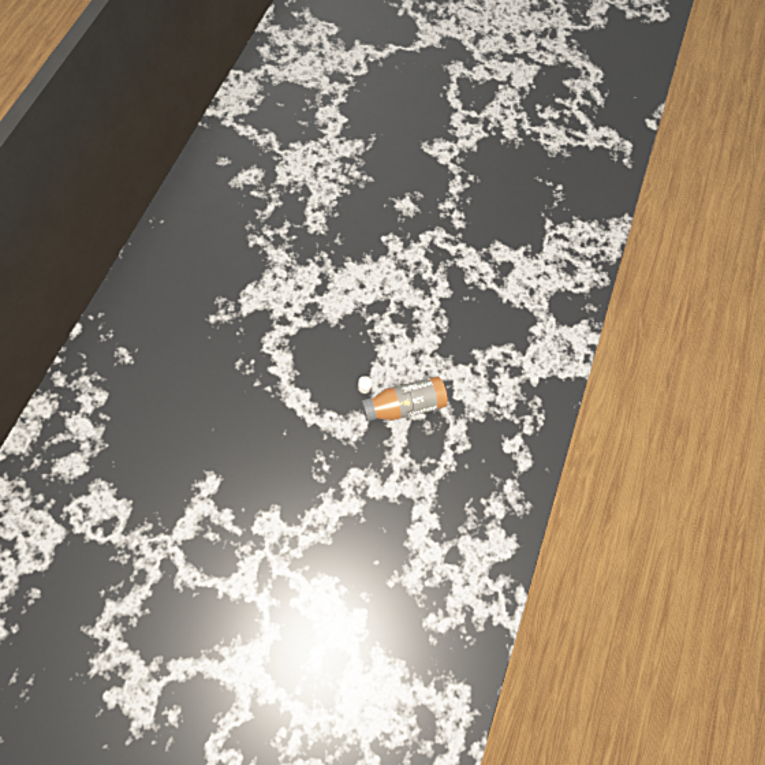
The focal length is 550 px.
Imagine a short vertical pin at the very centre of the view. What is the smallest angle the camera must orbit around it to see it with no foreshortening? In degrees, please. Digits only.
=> 73
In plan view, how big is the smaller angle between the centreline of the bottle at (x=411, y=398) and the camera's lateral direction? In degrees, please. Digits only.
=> 15
